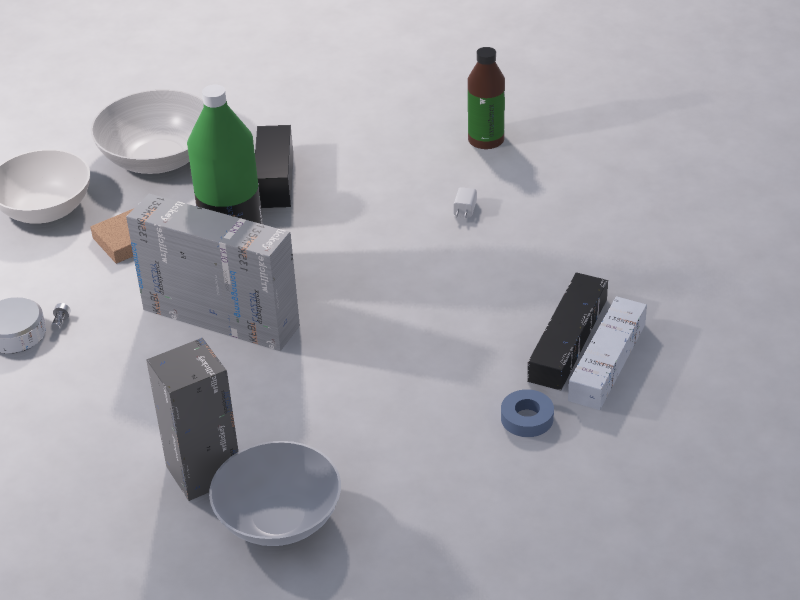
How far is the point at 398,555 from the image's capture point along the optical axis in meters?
1.862

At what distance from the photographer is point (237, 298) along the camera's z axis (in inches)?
83.05

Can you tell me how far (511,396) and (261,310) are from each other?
35.2cm

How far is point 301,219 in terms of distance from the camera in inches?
92.86

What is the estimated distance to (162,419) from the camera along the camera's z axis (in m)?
1.903

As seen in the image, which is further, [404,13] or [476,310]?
[404,13]

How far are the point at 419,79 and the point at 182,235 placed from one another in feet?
2.300

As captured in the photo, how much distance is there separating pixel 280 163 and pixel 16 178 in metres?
0.409

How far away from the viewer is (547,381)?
2.062 m

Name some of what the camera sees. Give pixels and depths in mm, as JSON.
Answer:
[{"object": "block", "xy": [274, 165], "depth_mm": 2371}, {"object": "box", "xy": [607, 353], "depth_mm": 2060}]

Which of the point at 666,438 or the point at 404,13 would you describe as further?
the point at 404,13

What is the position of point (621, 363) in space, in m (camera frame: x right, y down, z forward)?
(0.291, 0.083, 2.079)

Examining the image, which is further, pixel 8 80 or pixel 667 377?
pixel 8 80

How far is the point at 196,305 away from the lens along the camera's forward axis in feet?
7.073

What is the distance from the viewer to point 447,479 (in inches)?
76.83

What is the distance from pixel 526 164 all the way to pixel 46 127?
781mm

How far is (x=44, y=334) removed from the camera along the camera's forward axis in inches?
85.63

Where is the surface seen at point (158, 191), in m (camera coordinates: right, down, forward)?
(-0.370, -0.166, 2.424)
